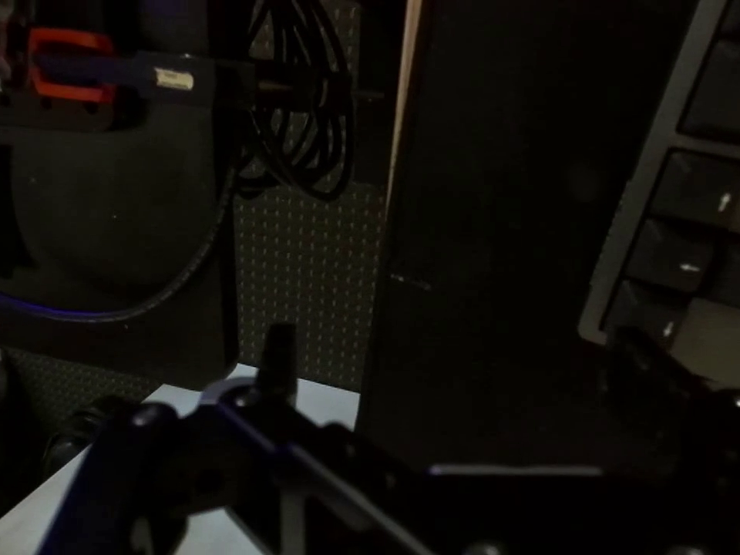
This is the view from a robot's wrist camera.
is the corner arrow key near (649, 309) closer than 100 millimetres to the camera
Return JSON. Answer: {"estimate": false}
is the spot at (176, 126) closer than 200 millimetres to the camera
Return JSON. Answer: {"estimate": false}
is the spot at (660, 149) closer than 100 millimetres to the camera
Return JSON. Answer: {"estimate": false}
is the spot at (373, 200) closer than 2000 millimetres to the camera
Return JSON. Answer: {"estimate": true}
is the spot at (99, 83) closer than 300 millimetres to the camera
Return JSON. Answer: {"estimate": true}
